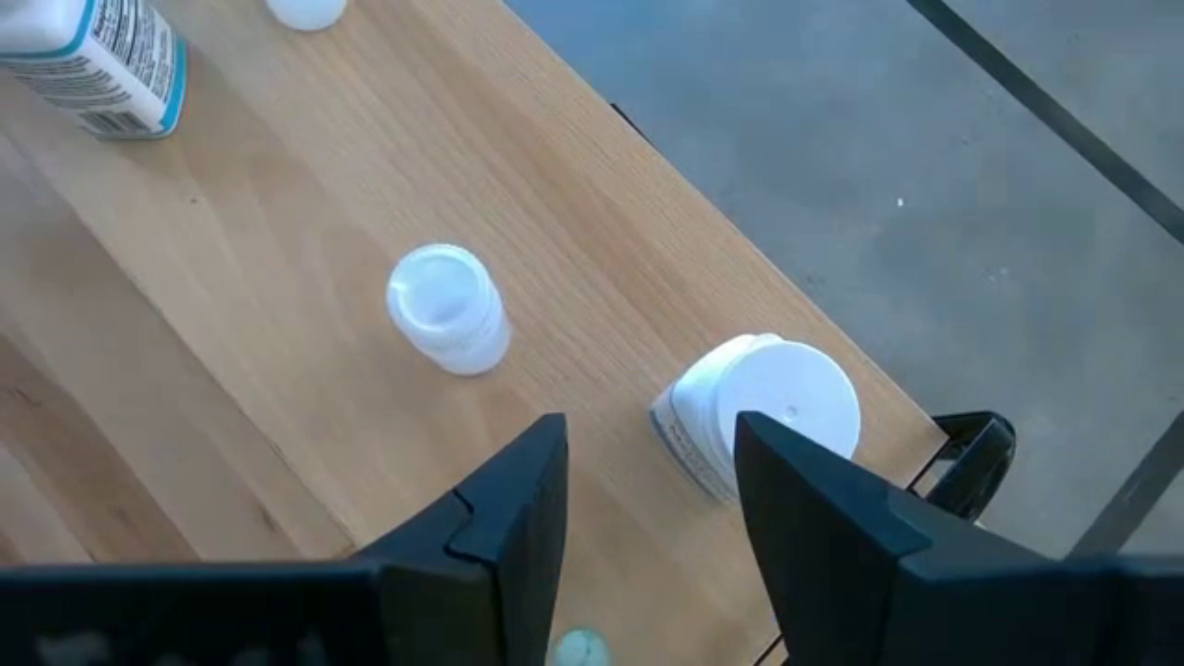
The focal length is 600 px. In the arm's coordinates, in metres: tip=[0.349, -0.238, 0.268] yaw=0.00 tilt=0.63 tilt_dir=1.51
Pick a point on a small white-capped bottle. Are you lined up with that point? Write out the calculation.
Small white-capped bottle: at (446, 308)
Spot straight below the gripper: (616, 469)
Offset right in the picture ≈ -0.055 m
Offset up in the picture ≈ 0.044 m
Picture right, in the arm's axes = (cos(yaw), sin(yaw)) = (cos(0.00), sin(0.00)) = (1.000, 0.000)
Picture up, in the arm's axes = (-sin(yaw), cos(yaw)) = (0.000, 1.000)
Move = offset right * picture right + offset up * picture up = -0.055 * (1.000, 0.000) + 0.044 * (0.000, 1.000) = (-0.055, 0.044) m
New position = tip + move = (0.349, -0.238) + (-0.055, 0.044) = (0.294, -0.194) m
Length of the move = sqrt((-0.055)^2 + 0.044^2) = 0.070 m
Lined up (within 0.02 m)? 0.070 >= 0.02, so no
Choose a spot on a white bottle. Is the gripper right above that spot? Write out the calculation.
White bottle: at (93, 52)
Spot straight below the gripper: (616, 469)
Offset right in the picture ≈ -0.184 m
Offset up in the picture ≈ 0.136 m
Picture right, in the arm's axes = (cos(yaw), sin(yaw)) = (cos(0.00), sin(0.00)) = (1.000, 0.000)
Picture up, in the arm's axes = (-sin(yaw), cos(yaw)) = (0.000, 1.000)
Move = offset right * picture right + offset up * picture up = -0.184 * (1.000, 0.000) + 0.136 * (0.000, 1.000) = (-0.184, 0.136) m
New position = tip + move = (0.349, -0.238) + (-0.184, 0.136) = (0.165, -0.102) m
Length of the move = sqrt((-0.184)^2 + 0.136^2) = 0.229 m
Lined up (within 0.02 m)? 0.229 >= 0.02, so no
